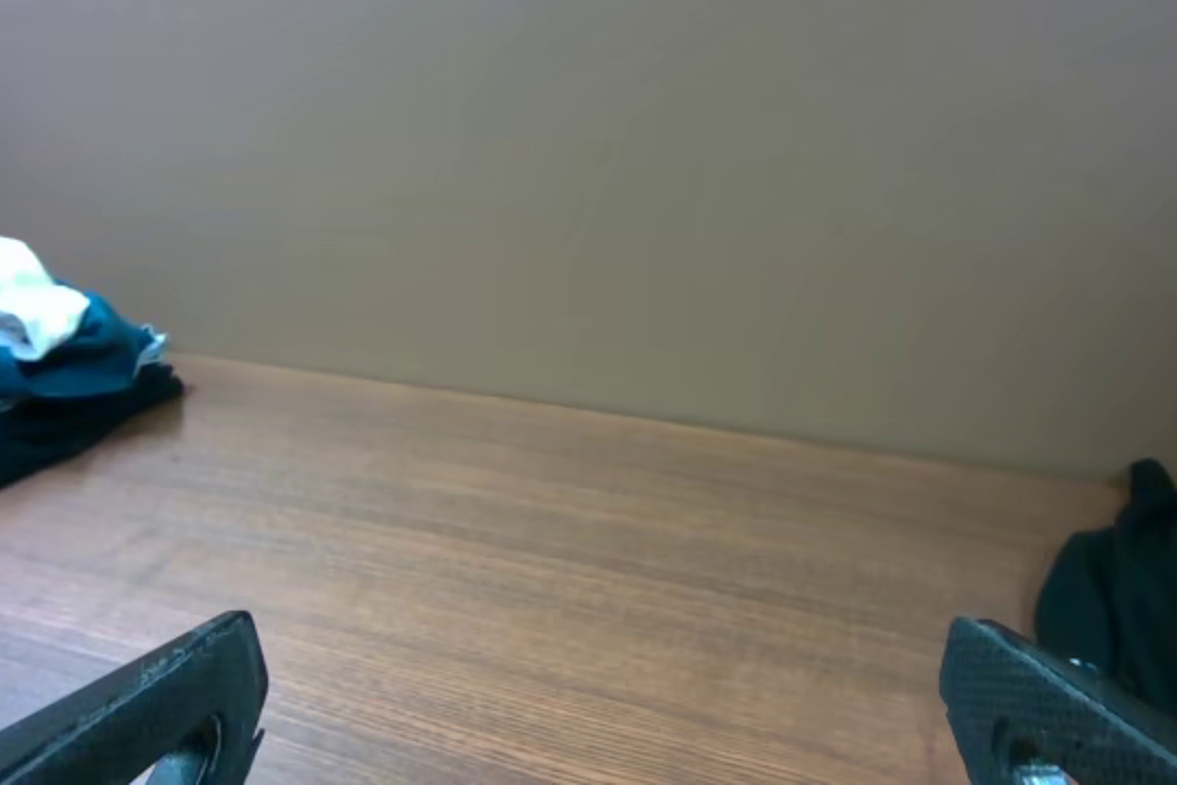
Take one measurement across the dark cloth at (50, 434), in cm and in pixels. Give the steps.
Physical size ≈ 5.0 cm
Endpoints: (40, 400), (59, 460)
Size in pixels = sqrt((59 - 40)^2 + (460 - 400)^2) = 63 px
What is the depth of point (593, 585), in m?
0.427
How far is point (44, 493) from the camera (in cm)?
49.8
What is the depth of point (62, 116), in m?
0.698
